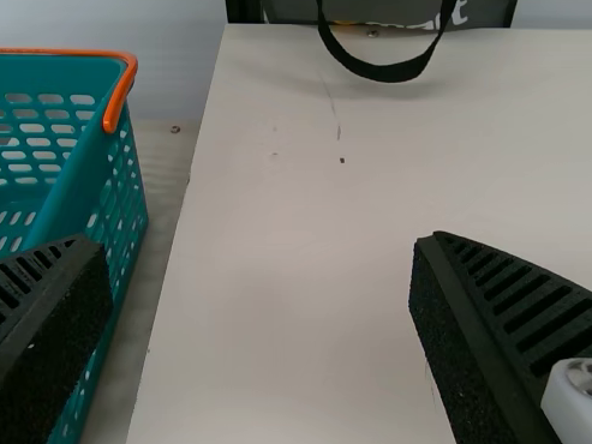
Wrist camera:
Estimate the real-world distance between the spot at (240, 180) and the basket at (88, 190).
11.7 centimetres

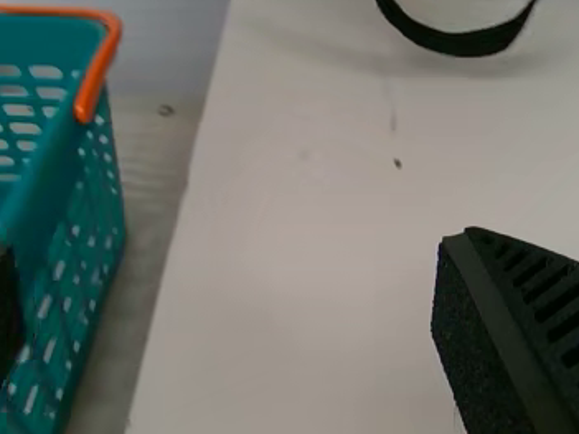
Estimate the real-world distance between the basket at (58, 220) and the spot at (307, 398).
17.5 centimetres

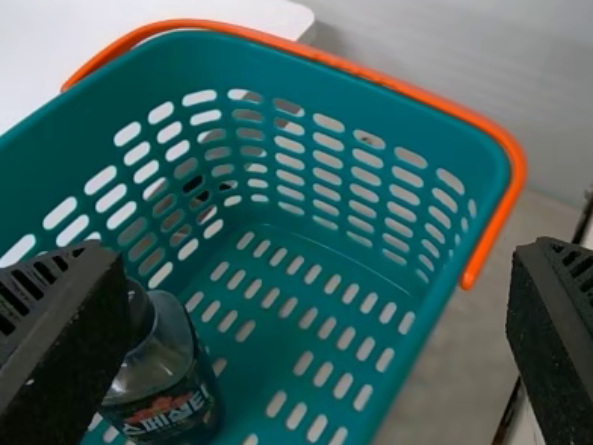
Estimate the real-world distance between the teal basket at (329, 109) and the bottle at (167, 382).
21.3 centimetres

